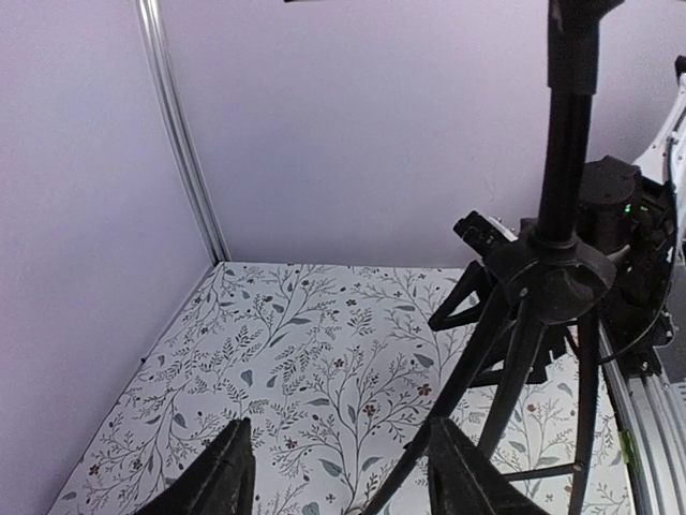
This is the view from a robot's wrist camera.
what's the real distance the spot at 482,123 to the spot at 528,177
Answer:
12.7 cm
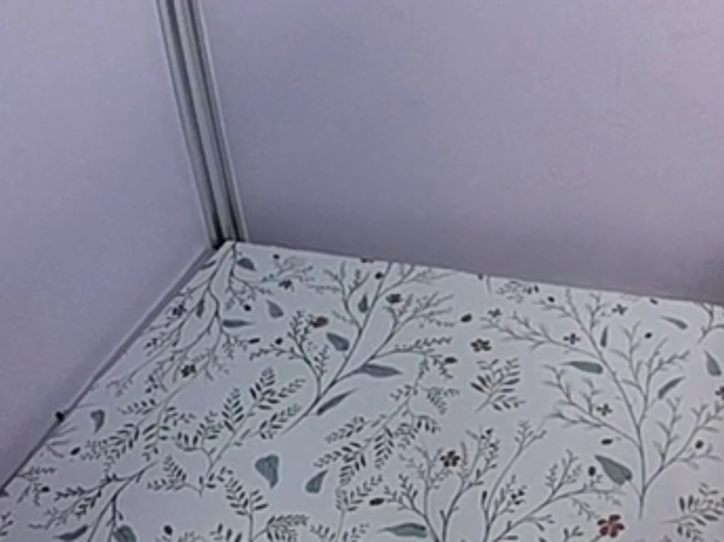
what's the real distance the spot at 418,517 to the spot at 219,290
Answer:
34.0 cm
